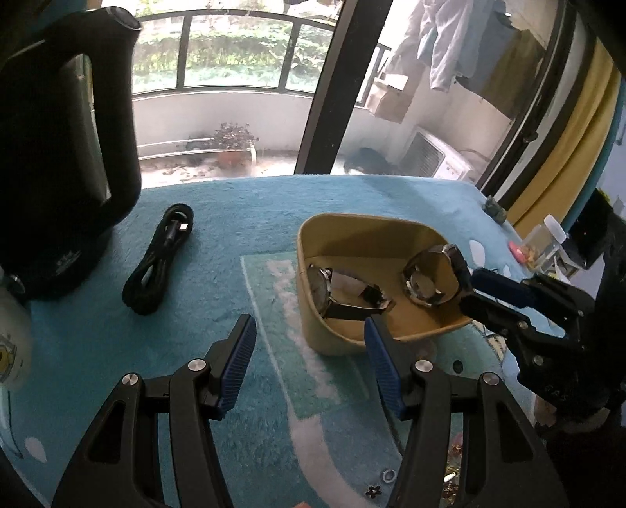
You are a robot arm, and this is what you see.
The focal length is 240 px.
Quick one: depth of the spot at pixel <156, 288>? [cm] Answer: That's 15.8 centimeters.
Find the real distance, not the image one, between the spot at pixel <238, 153> and the spot at pixel <156, 288>. [cm] Answer: Around 147.6 centimeters, point to point.
Under 40 centimeters from the camera, the spot at pixel <366, 415>? (Y/N) Answer: Y.
